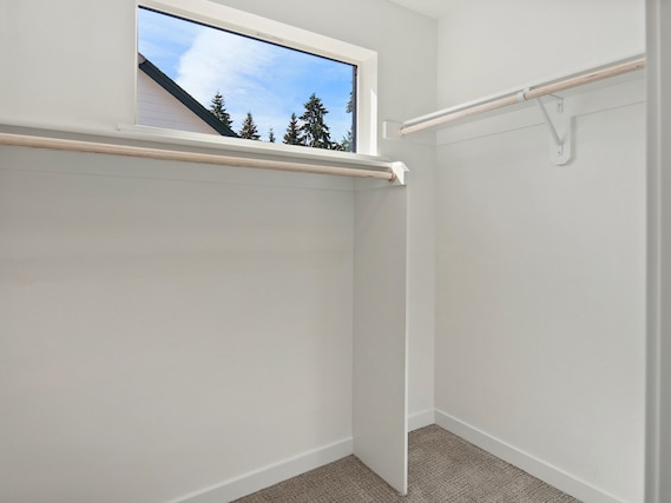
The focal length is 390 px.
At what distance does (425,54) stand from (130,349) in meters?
2.21

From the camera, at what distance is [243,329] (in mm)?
1773

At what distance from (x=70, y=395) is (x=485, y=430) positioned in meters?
2.02

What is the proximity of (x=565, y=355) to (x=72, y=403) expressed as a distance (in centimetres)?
207

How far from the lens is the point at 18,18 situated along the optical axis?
1269 mm

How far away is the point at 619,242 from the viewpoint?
1.63 metres

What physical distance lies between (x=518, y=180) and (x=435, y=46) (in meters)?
1.02

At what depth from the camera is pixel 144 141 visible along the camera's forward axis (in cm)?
139

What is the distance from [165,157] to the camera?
4.07ft

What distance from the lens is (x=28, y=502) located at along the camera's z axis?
134 centimetres

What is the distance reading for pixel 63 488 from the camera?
1.40 meters

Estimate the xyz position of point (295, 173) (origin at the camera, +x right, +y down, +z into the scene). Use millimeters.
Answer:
(-196, -376, 1868)

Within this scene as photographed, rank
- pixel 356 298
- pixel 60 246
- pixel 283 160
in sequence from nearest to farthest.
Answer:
pixel 60 246 < pixel 283 160 < pixel 356 298

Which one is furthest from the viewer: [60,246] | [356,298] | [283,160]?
[356,298]

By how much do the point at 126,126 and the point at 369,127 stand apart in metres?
1.23

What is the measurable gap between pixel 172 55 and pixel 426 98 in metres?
1.42

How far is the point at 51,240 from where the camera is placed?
4.44ft

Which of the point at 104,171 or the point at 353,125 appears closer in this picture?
the point at 104,171

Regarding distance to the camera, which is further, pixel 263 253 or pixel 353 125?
pixel 353 125

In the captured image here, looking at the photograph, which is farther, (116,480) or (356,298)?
(356,298)

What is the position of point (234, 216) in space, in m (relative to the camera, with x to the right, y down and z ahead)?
(-0.46, -0.16, 1.72)

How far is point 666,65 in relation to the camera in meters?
0.38

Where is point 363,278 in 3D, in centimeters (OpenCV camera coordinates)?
(14, 14, 203)
